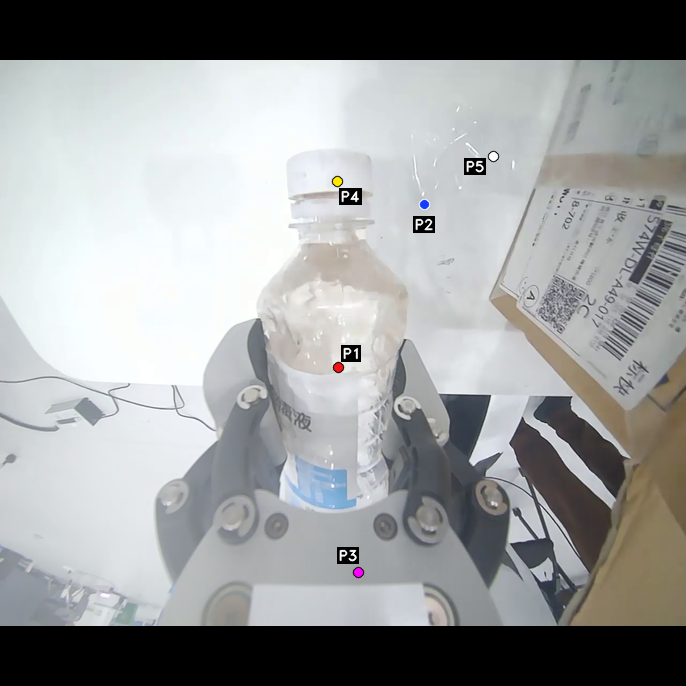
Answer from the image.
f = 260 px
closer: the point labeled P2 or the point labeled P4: The point labeled P4
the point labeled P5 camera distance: 7 in
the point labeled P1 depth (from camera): 4 in
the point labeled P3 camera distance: 2 in
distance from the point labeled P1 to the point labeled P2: 6 in
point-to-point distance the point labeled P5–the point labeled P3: 9 in
